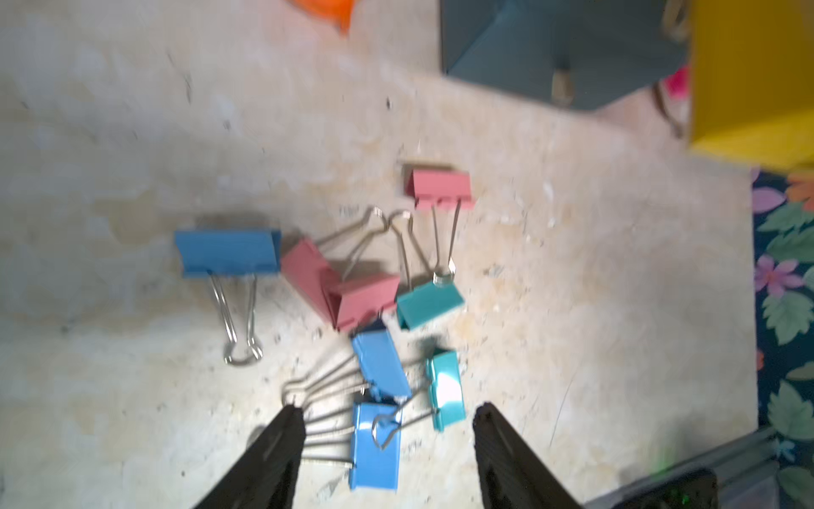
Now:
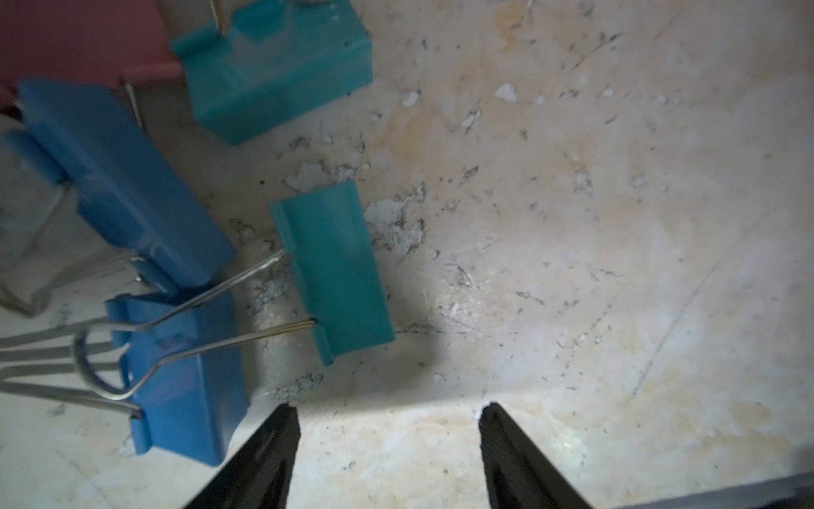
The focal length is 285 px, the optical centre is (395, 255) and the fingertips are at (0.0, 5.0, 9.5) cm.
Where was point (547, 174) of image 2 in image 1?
[511, 339]
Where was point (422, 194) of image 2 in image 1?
[466, 348]
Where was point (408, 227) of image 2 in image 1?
[461, 363]
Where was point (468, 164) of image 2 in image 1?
[483, 336]
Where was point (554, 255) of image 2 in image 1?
[515, 375]
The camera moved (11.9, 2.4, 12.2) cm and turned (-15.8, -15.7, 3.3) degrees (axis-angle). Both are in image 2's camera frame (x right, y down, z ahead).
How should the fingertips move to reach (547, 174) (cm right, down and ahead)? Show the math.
Same point in image 1: (511, 339)
Lens distortion: small, but non-square pixels can throw off triangulation
Depth by eye ≈ 10.7 cm
Right of the camera = (x - centre x) × depth / focal length = (547 - 395) × 10.7 / 285 = 5.7 cm
Down from the camera = (y - centre y) × depth / focal length = (174 - 255) × 10.7 / 285 = -3.0 cm
From the fingertips = (right, down, depth) - fingertips = (5.7, -3.0, 10.7) - (0.0, 5.0, 9.5) = (5.7, -8.0, 1.2) cm
Between the fingers? no
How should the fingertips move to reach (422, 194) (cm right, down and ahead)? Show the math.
Same point in image 1: (466, 348)
Lens distortion: small
Without the rotation = (466, 348) rotated by (15.8, 15.7, -3.3) degrees = (555, 265)
Parallax in x = 555 - 422 = 133 px
Pixels from centre = 555 - 395 = 160 px
Depth = (focal length × move right - pixels from centre × move ahead) / parallax = (285 × 11.9 - 160 × 12.2) / 133 = (3391.5 - 1952) / 133 = 1439.5 / 133 = 10.8 cm
Right of the camera = (x - centre x) × depth / focal length = (422 - 395) × 10.8 / 285 = 1.0 cm
Down from the camera = (y - centre y) × depth / focal length = (194 - 255) × 10.8 / 285 = -2.3 cm
From the fingertips = (right, down, depth) - fingertips = (1.0, -2.3, 10.8) - (0.0, 5.0, 9.5) = (1.0, -7.3, 1.3) cm
Between the fingers? no
